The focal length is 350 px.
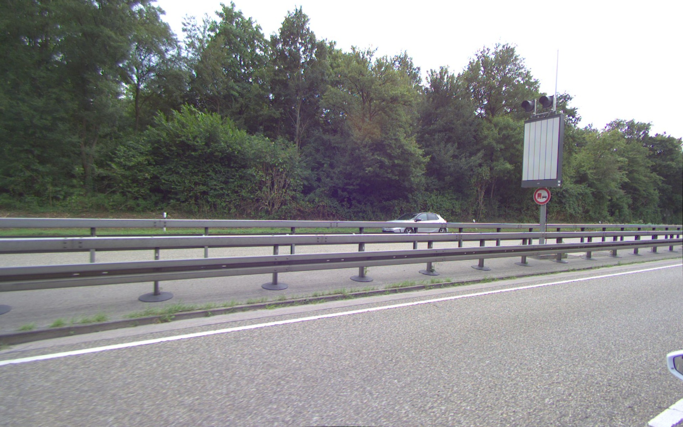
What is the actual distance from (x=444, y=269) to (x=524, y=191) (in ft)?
120

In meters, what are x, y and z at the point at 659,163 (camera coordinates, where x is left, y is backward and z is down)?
(-57.01, -63.31, -9.14)

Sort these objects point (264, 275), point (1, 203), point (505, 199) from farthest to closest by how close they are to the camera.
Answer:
point (505, 199), point (1, 203), point (264, 275)

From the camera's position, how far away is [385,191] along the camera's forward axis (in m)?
32.1

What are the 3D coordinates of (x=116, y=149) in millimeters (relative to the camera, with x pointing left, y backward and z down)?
(13819, -21213, -3846)

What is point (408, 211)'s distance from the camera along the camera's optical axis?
30662 millimetres

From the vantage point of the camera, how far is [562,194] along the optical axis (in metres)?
44.7

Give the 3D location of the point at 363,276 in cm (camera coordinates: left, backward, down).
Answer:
(-41, -745, 123)

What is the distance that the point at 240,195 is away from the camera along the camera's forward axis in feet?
77.9

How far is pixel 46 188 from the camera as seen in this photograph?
18.8 meters

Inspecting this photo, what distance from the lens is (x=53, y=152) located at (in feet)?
62.0

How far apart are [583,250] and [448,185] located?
27.0 m

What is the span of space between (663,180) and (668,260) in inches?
2935

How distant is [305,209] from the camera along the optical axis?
2570 cm

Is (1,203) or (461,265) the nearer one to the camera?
(461,265)

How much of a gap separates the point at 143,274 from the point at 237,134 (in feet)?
61.3

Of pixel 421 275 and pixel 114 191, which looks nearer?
pixel 421 275

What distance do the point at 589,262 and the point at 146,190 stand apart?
73.8 feet

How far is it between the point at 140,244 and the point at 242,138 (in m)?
18.6

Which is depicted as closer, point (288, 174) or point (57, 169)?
point (57, 169)

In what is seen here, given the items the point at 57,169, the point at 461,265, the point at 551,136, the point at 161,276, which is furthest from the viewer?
the point at 57,169

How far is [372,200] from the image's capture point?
29.1m

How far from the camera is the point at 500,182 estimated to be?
37.6 m
